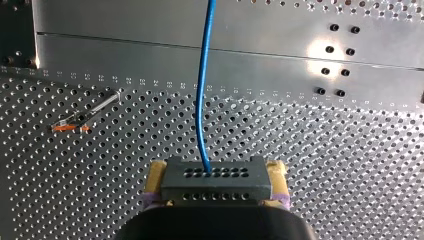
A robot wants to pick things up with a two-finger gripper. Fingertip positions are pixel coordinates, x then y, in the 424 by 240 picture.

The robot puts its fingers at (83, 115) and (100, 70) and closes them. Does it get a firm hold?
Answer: No

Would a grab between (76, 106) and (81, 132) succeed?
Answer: Yes

